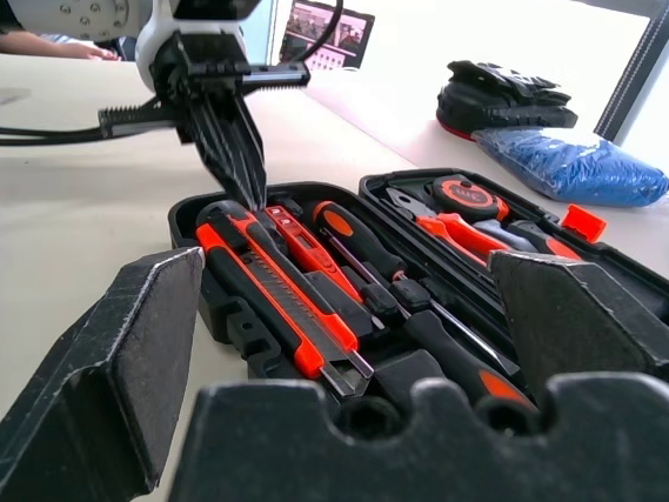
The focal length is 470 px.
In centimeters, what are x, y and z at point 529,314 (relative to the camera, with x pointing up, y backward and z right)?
(-1.2, -8.7, 3.6)

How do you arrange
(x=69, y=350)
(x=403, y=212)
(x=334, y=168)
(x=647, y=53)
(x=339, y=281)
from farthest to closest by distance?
1. (x=647, y=53)
2. (x=334, y=168)
3. (x=403, y=212)
4. (x=339, y=281)
5. (x=69, y=350)

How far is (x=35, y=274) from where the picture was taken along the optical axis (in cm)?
26.1

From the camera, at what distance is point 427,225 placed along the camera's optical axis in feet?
1.07

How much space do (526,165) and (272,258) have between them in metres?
0.38

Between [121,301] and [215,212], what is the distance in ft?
0.71

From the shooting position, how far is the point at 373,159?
547 mm

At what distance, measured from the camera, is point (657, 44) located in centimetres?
71.5

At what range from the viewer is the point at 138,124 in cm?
25.8

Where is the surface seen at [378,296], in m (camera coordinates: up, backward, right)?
(-0.024, -0.247, 0.023)

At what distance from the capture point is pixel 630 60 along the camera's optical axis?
0.76 m

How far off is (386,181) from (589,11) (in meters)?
0.72

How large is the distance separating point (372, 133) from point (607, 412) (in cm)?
59.7

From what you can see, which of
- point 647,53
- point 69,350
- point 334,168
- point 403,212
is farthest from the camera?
point 647,53

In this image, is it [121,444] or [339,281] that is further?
[339,281]

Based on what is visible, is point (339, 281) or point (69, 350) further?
point (339, 281)

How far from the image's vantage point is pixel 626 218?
53.0 centimetres

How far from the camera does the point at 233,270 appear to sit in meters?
0.24

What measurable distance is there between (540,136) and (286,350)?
47.0cm

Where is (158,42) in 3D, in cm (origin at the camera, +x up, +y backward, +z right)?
(11.4, -24.9, -9.7)

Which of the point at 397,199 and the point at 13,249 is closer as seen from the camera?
the point at 13,249

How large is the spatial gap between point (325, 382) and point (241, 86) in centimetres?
17.2

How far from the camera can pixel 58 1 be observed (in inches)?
10.83
